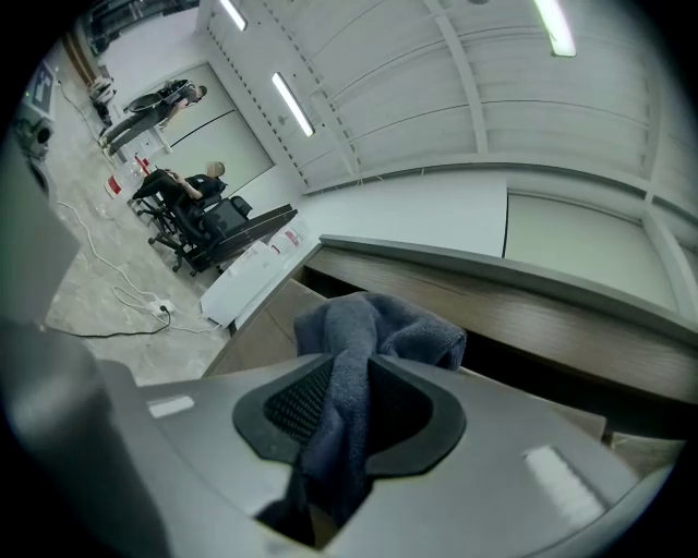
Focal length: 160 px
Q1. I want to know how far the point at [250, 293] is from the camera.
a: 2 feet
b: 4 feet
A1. b

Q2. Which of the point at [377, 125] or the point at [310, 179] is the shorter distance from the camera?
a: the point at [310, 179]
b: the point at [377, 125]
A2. b

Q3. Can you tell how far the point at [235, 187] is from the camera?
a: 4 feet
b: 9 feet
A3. b

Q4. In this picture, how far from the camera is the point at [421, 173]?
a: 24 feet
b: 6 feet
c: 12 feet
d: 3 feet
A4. b

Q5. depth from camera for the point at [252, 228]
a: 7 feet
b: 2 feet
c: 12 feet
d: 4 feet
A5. a

